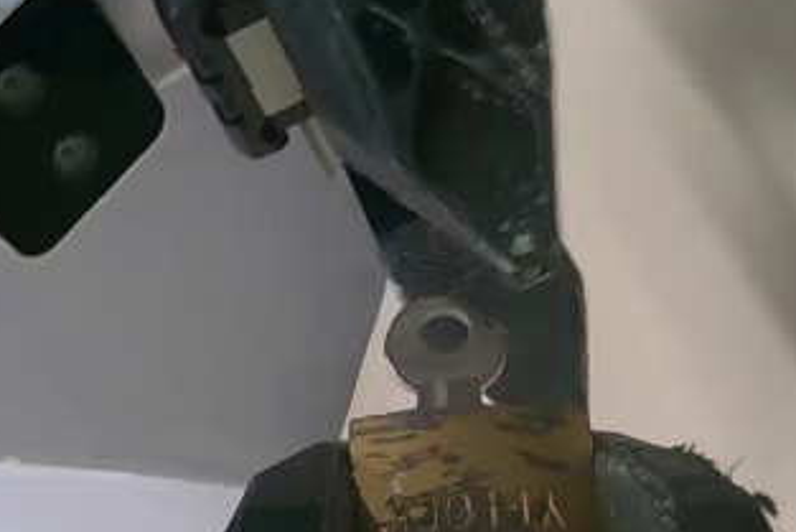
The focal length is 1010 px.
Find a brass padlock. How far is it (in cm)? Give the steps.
Pixel: (479, 525)
Endpoints: (361, 486), (594, 479)
Apparent span = sqrt((594 - 361)**2 + (486 - 479)**2) = 233 px
True span ~ 2.1 cm
Depth = focal length * true span / apparent span = 1010 * 2.1 / 233 = 9.1 cm
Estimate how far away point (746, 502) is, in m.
0.078
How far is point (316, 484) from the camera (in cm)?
8.7
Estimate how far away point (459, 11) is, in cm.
10.7
